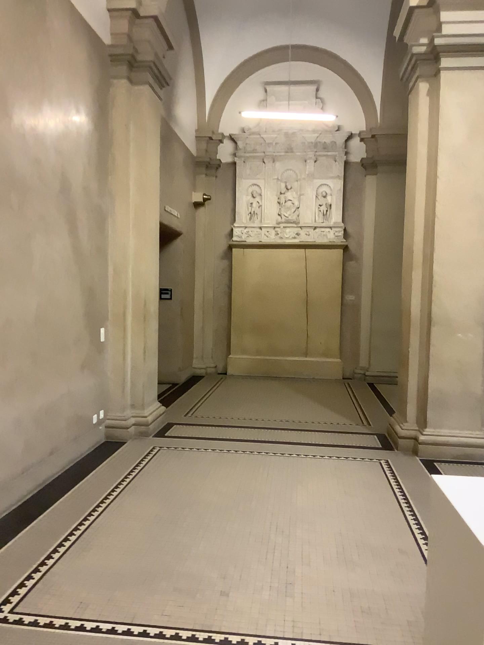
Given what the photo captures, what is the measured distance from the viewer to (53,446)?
4680 millimetres

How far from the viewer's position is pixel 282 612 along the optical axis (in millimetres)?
2732

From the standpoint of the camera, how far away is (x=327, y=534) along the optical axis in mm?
3596

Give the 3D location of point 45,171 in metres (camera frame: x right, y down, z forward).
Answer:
(-1.62, -1.19, 4.43)

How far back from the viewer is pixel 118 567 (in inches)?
122

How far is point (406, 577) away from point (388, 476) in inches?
66.7

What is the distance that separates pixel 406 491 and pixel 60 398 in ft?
10.1

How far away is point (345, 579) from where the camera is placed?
9.98 ft

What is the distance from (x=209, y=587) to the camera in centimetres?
294

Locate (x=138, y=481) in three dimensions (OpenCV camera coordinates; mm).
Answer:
(-851, 1380, 4453)

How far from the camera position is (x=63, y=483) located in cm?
435

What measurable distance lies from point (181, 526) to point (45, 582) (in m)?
0.96

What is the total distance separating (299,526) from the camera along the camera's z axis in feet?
12.1

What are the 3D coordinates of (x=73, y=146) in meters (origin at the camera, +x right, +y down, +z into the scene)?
(-1.56, -1.58, 4.98)

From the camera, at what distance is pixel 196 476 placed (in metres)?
4.60

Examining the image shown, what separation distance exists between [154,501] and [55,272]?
6.88 ft
